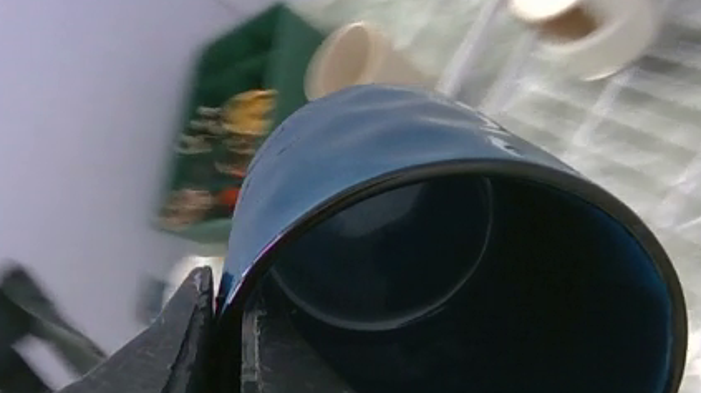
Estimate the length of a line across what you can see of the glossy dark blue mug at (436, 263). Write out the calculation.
True size ≈ 8.6 cm
Edges: (225, 264), (669, 262)
Size in the image = √((669 − 225)² + (264 − 262)²) = 444 px
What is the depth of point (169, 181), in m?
0.96
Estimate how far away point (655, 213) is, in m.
0.47
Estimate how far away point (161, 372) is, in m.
0.09
